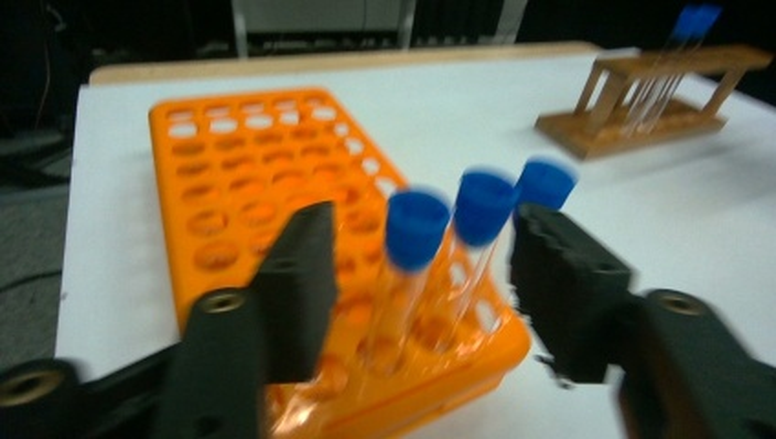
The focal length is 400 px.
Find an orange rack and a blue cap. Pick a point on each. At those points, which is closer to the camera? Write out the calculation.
Orange rack: at (268, 152), depth ≈ 23.3 cm
Blue cap: at (418, 213), depth ≈ 10.2 cm
Depths: 10.2 < 23.3
Closer to the camera: blue cap
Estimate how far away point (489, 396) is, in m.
0.187
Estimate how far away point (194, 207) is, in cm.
19.0
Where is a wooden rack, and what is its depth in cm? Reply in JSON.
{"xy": [586, 130], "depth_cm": 37.2}
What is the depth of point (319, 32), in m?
2.168
